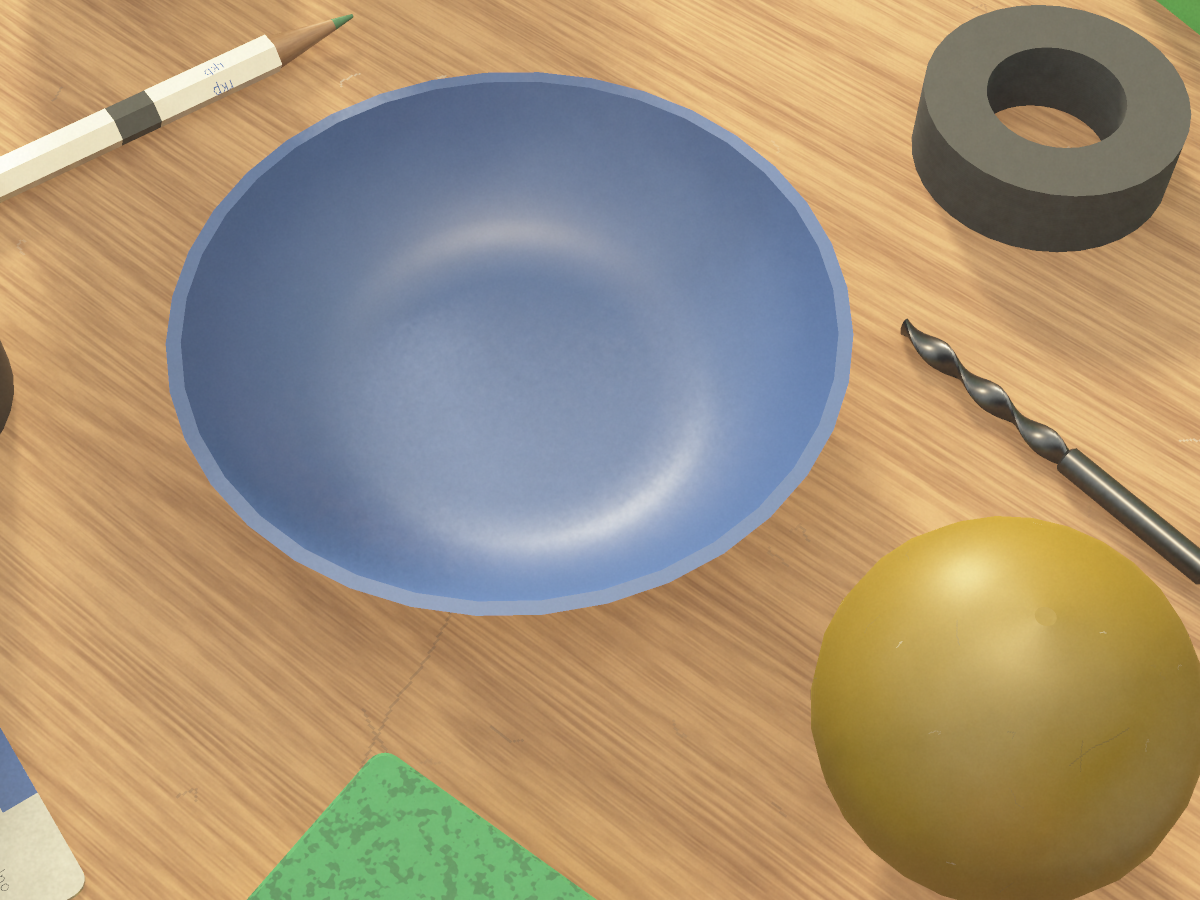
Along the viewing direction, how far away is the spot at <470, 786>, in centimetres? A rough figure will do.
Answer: 34 centimeters
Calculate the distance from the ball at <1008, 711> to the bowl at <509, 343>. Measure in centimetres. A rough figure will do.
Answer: 15 centimeters
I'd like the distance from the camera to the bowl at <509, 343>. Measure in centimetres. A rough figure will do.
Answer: 39 centimeters
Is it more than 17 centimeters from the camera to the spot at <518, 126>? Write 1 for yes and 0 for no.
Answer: 1
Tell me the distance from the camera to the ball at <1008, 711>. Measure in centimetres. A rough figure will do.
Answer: 28 centimeters
